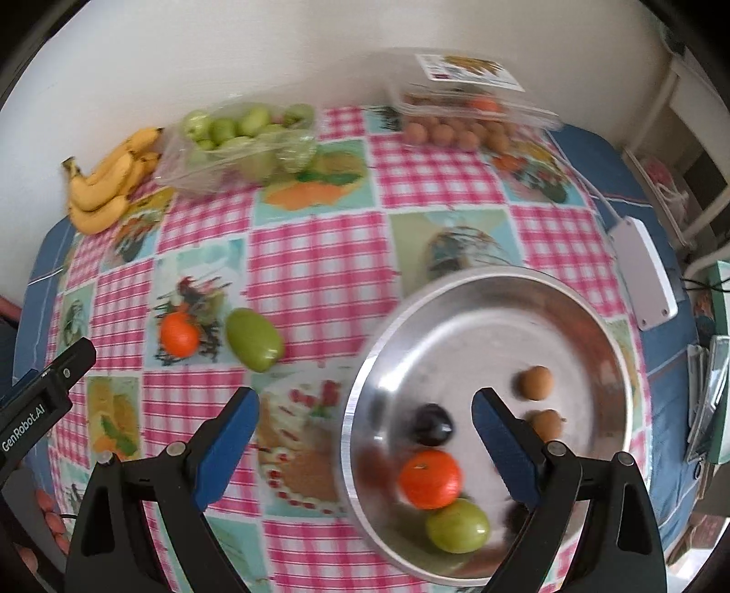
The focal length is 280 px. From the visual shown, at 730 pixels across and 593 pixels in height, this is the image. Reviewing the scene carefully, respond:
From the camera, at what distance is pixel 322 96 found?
288 mm

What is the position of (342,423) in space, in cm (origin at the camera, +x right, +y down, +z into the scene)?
(-1.3, 6.6, 15.8)

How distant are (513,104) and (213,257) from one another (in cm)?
32.9

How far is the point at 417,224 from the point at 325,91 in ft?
0.787

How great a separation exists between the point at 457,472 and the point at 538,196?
27.3 centimetres

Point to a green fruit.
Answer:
(253, 339)

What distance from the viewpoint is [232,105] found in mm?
248

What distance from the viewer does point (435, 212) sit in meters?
0.235

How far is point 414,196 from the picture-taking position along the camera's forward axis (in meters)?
0.241

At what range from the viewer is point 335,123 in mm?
294

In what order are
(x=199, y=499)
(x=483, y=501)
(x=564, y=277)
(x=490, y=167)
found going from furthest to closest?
(x=490, y=167) > (x=564, y=277) > (x=483, y=501) > (x=199, y=499)

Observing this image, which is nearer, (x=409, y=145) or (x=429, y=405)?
(x=429, y=405)

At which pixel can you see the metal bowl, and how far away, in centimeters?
(588, 319), 17.0 centimeters

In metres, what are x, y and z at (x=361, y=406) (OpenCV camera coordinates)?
(-0.002, 0.058, 0.168)

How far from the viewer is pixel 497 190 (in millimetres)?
241

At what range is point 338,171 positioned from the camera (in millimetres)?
261

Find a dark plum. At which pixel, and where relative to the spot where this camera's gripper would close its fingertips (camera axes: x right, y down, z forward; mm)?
(432, 424), offset (43, 34, 37)

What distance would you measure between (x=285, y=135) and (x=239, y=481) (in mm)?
300

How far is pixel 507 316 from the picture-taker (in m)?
0.200

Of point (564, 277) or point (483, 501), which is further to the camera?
point (564, 277)
